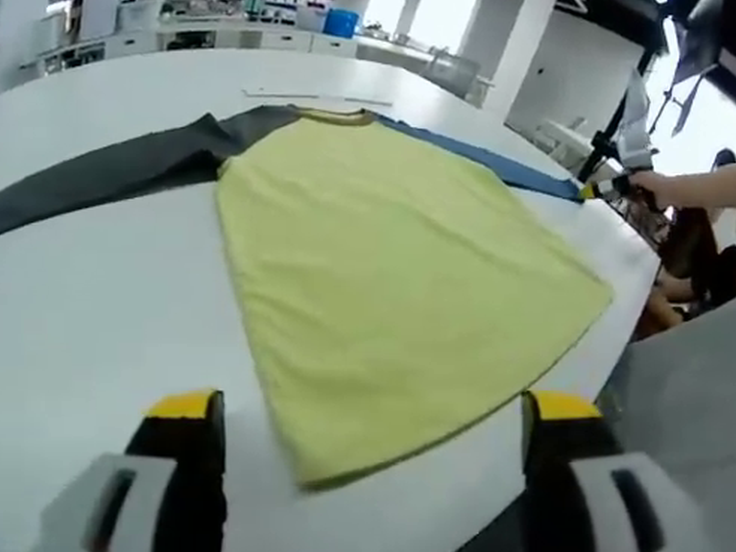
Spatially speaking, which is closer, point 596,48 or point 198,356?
point 198,356

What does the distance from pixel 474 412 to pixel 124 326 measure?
0.204 meters

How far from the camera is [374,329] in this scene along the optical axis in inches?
7.30

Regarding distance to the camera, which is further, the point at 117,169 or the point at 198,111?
the point at 198,111

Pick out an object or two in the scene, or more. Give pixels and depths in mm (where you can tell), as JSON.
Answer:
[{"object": "blue sleeve", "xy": [494, 166]}, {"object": "thin pale strip", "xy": [316, 96], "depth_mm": 491}, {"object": "white table", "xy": [45, 331]}, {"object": "grey sleeve", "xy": [90, 181]}]

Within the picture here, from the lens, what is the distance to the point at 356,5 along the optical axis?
4901 mm

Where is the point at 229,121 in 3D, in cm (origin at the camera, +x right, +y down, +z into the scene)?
(-17.5, -19.2, 33.5)

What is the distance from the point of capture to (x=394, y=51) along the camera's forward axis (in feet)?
8.143

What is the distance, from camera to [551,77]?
3.625m

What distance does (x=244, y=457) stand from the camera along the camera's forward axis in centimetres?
11.7

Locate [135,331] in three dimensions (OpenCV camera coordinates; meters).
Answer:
(-0.128, 0.032, 0.137)

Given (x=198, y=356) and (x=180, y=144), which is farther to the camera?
(x=180, y=144)

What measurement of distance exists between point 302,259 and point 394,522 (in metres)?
0.167

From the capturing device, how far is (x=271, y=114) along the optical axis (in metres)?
0.372

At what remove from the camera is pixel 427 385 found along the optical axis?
168 millimetres

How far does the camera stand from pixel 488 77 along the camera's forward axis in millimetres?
3541

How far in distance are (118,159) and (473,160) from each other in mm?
484

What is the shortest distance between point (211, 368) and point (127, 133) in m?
0.330
